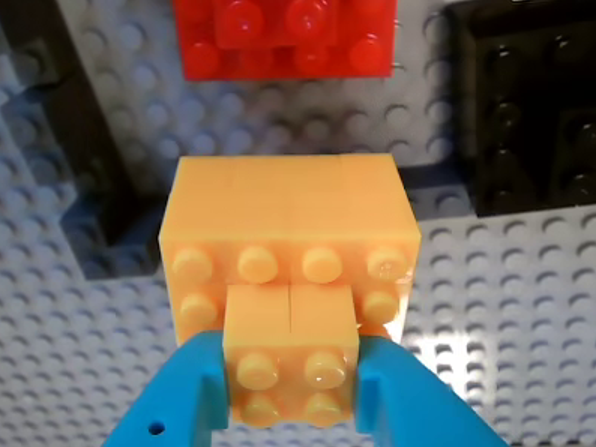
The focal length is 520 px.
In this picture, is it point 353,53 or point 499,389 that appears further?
point 499,389

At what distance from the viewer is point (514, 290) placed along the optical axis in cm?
13.0

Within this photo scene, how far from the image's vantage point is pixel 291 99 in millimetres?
104

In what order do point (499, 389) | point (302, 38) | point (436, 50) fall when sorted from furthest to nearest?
point (499, 389) > point (436, 50) > point (302, 38)

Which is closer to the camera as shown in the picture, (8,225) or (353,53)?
(353,53)

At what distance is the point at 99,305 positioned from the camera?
0.451ft

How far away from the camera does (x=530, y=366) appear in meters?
0.146

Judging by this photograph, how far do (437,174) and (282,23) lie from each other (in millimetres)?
51

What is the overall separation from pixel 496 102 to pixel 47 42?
7.6 cm

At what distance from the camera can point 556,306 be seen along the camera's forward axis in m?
0.133

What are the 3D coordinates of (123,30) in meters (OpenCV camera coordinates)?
(-0.032, -0.036, 0.095)

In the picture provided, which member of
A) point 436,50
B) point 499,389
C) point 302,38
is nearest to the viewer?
point 302,38

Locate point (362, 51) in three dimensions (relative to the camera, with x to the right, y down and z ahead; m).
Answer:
(0.009, -0.025, 0.077)

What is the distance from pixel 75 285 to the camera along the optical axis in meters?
0.134

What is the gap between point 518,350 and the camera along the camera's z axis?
14.4 cm

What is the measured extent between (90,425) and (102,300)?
2.23 inches

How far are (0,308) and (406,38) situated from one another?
0.402 ft

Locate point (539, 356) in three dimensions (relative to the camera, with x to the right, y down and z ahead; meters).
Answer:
(0.062, 0.034, 0.142)

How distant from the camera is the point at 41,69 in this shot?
0.091m

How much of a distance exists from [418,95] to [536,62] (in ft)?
0.087

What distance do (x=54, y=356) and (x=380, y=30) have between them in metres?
0.128

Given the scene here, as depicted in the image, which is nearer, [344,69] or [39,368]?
[344,69]

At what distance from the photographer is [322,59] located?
0.255 feet
